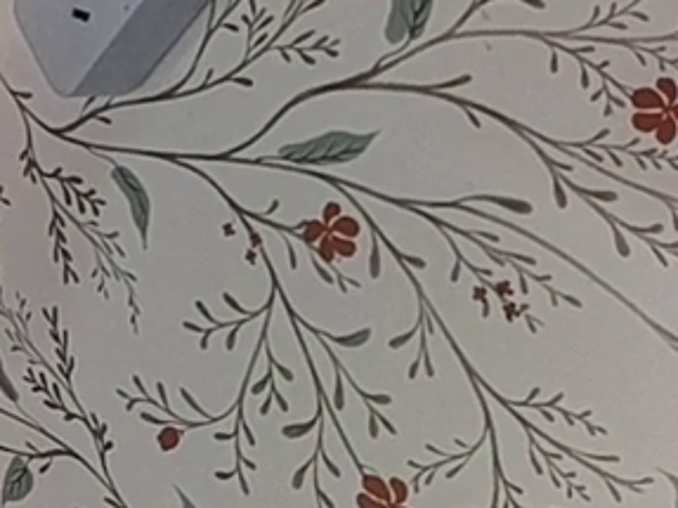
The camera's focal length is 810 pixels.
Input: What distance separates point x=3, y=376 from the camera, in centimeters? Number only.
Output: 29.2
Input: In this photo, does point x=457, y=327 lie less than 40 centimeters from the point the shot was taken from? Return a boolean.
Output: True
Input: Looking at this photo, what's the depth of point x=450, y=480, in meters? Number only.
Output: 0.199
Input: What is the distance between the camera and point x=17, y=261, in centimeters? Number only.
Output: 27.9
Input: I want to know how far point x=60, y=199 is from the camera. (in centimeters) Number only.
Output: 26.2
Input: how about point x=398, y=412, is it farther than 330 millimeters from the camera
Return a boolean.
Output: False
